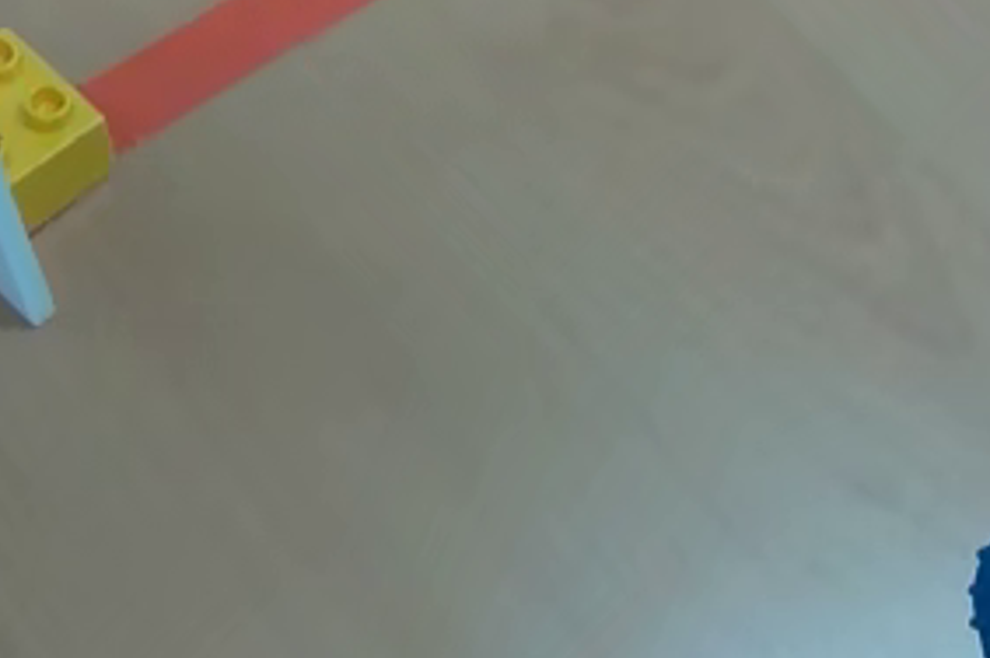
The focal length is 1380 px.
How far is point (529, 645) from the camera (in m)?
0.278
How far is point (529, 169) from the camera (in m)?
0.311
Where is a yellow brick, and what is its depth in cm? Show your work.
Position in the image: (33, 120)
Edges: (9, 29), (74, 202)
Apparent size = √((74 - 9)² + (202 - 29)²) = 185 px
True size ≈ 3.7 cm
Depth = focal length · true size / apparent size = 1380 · 3.7 / 185 = 27.6 cm
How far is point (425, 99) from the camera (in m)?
0.314
